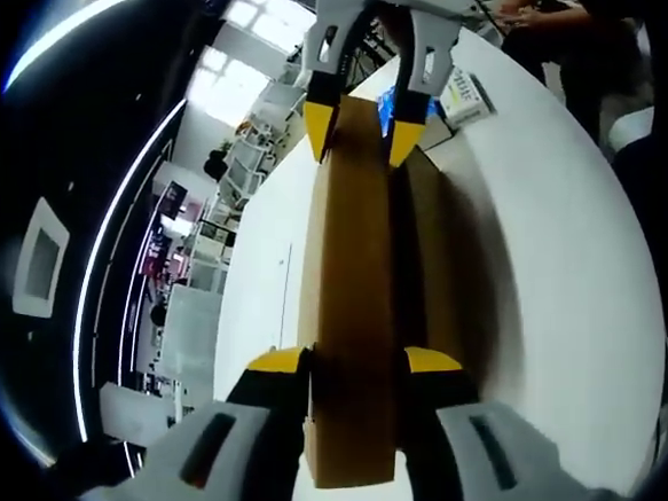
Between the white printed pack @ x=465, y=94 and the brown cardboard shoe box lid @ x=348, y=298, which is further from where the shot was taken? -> white printed pack
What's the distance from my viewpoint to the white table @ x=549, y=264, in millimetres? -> 153
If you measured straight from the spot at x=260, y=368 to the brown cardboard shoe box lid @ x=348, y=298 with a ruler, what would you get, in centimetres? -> 5.2
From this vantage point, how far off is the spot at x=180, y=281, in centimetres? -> 217.7
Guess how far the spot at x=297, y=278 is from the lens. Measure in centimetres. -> 49.2
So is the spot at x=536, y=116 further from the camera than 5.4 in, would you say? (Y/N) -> Y.
